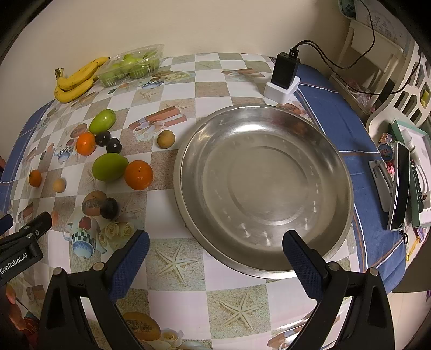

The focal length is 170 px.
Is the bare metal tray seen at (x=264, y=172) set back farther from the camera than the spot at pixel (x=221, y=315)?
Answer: Yes
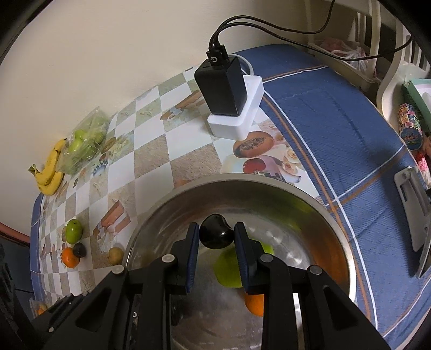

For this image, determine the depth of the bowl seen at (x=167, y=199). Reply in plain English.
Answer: Around 164 mm.
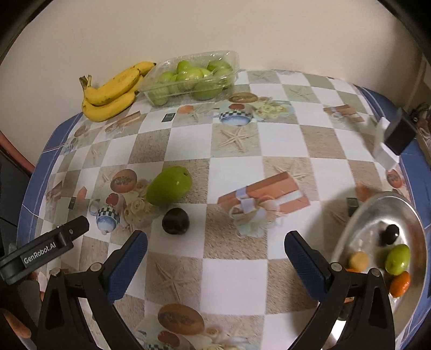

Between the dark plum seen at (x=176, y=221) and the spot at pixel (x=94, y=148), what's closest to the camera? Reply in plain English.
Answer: The closer one is the dark plum seen at (x=176, y=221).
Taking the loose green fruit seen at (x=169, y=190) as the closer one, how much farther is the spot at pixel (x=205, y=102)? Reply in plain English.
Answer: Looks like 98 mm.
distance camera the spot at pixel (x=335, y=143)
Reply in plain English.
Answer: Estimated at 193 mm.
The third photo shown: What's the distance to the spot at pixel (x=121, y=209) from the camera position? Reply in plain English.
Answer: About 199 mm.
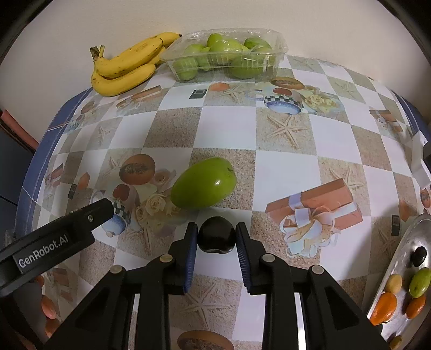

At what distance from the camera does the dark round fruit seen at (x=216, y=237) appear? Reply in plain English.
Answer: 113 mm or so.
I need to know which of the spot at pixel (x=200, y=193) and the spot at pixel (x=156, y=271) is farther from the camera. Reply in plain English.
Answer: That would be the spot at pixel (x=200, y=193).
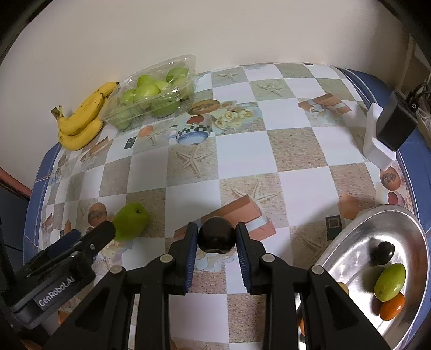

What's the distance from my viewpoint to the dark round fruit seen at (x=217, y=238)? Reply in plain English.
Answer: Approximately 112 mm.
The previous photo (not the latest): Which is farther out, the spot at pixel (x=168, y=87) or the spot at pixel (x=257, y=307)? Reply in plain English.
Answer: The spot at pixel (x=168, y=87) is deeper.
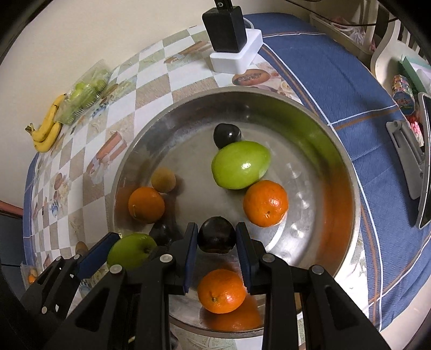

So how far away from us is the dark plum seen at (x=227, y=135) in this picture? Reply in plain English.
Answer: The camera is 149 mm from the dark plum seen at (x=227, y=135).
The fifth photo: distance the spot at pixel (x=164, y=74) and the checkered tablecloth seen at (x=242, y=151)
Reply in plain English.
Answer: approx 238 mm
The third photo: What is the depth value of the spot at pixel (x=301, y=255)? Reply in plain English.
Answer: Maybe 78 mm.
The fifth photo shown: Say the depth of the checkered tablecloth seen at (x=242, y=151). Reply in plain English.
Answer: Looks like 192 mm.
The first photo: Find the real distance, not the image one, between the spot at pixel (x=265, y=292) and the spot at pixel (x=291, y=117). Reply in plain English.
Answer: The distance is about 244 mm.
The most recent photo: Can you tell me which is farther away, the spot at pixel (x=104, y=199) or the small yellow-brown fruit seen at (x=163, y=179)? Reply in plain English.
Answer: The spot at pixel (x=104, y=199) is the more distant one.
